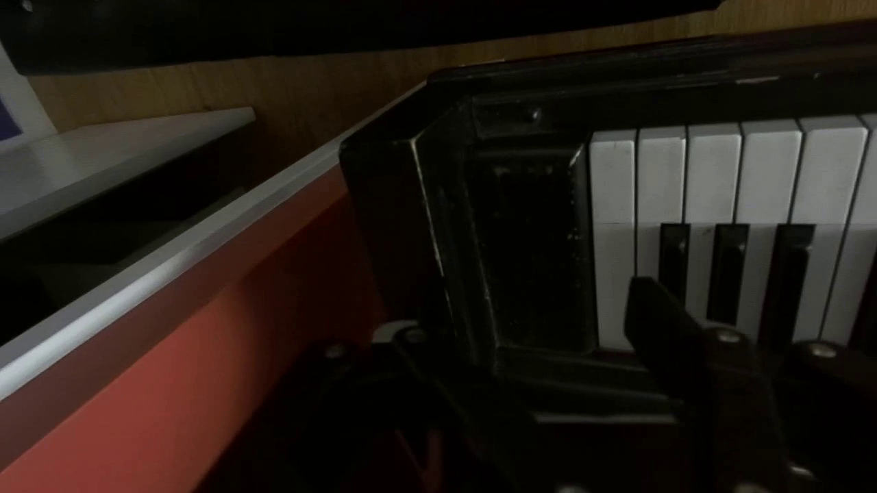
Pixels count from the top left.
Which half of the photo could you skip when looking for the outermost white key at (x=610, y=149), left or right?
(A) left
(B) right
A

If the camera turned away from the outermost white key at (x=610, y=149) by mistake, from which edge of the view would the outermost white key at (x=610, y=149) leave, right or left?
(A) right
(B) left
A

